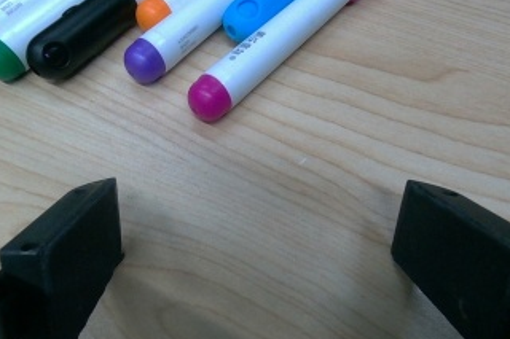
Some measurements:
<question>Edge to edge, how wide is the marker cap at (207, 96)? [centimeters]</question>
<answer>1.4 cm</answer>
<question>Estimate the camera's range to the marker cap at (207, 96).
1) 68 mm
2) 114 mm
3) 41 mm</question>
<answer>2</answer>
